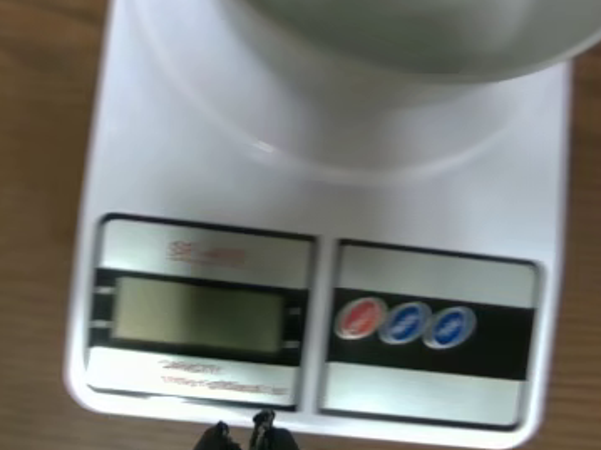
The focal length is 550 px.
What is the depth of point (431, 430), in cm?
17.3
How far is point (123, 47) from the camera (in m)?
0.169
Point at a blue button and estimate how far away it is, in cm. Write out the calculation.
Position in the image: (451, 328)
Opposite edges: (427, 327), (474, 327)
Apparent size = 474 - 427 = 47 px
Real size: about 1.5 cm
Depth = focal length * real size / apparent size = 550 * 1.5 / 47 = 17.6 cm
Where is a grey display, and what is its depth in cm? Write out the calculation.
Position in the image: (168, 311)
Opposite edges: (114, 306), (282, 324)
Apparent size = sqrt((282 - 114)^2 + (324 - 306)^2) = 169 px
Real size: about 5.2 cm
Depth = focal length * real size / apparent size = 550 * 5.2 / 169 = 16.9 cm
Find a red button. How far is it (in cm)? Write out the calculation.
Position in the image: (362, 317)
Opposite edges: (337, 318), (384, 318)
Apparent size = 384 - 337 = 47 px
Real size: about 1.5 cm
Depth = focal length * real size / apparent size = 550 * 1.5 / 47 = 17.6 cm
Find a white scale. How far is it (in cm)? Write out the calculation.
Position in the image: (320, 228)
Opposite edges: (86, 183), (562, 233)
Apparent size = sqrt((562 - 86)^2 + (233 - 183)^2) = 479 px
Real size: about 15.1 cm
Depth = focal length * real size / apparent size = 550 * 15.1 / 479 = 17.3 cm
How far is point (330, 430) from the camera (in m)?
0.172
